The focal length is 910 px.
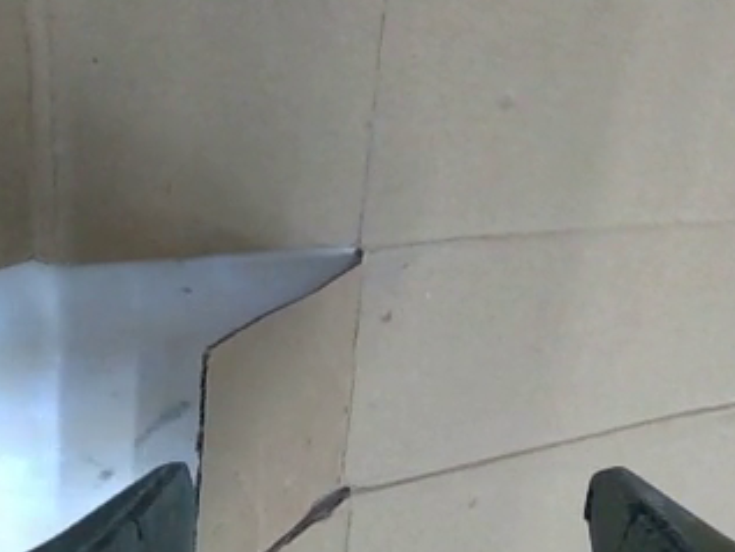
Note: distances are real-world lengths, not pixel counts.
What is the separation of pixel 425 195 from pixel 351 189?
0.73 inches

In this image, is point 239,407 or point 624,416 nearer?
point 239,407

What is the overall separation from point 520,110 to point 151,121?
0.082m

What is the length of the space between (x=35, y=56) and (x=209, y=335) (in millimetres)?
59

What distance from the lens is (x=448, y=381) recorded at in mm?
216

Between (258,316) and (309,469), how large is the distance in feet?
0.137

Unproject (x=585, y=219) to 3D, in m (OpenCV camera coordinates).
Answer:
(0.053, -0.014, 0.222)

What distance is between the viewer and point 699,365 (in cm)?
26.9

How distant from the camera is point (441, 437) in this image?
22.1cm

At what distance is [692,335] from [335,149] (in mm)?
136

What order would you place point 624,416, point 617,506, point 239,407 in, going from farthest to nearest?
point 624,416 → point 239,407 → point 617,506

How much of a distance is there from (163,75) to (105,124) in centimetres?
1.3

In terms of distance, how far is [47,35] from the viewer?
0.481 feet

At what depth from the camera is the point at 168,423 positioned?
0.180m

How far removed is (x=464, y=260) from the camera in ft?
0.676

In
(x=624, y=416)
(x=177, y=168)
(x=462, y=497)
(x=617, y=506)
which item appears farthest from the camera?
(x=624, y=416)

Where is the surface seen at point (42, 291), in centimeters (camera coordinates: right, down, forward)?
(-5.6, 0.3, 15.9)

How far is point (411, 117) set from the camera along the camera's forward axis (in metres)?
0.186

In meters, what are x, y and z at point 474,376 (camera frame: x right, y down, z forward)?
(0.026, 0.025, 0.220)

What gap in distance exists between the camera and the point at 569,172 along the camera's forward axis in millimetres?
214

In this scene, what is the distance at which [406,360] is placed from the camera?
207 mm

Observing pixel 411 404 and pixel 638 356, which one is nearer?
pixel 411 404

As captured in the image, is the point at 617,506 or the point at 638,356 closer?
the point at 617,506
